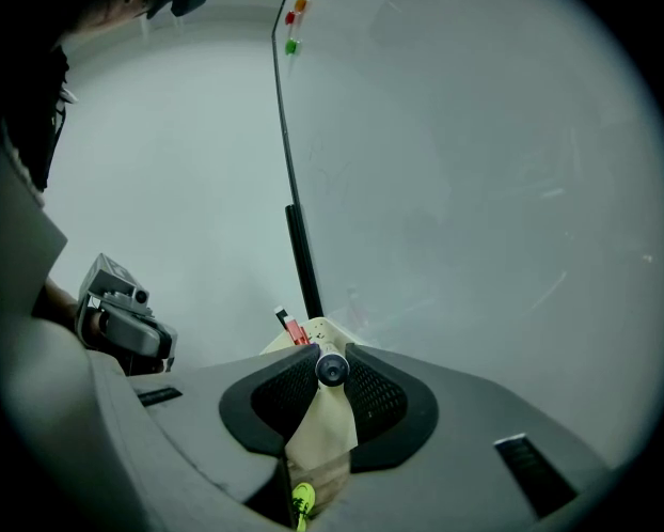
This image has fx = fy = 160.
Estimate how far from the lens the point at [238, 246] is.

29.7 cm

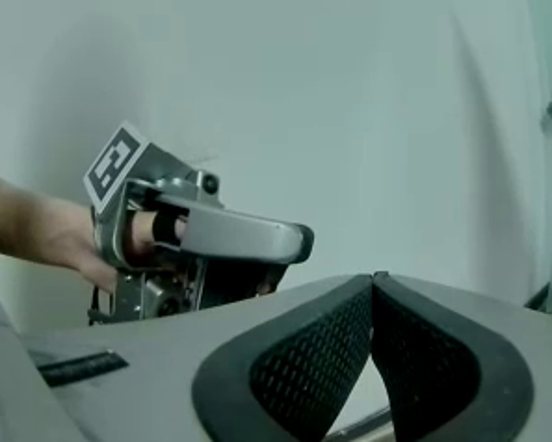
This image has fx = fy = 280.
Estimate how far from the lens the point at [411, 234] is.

75.4 cm

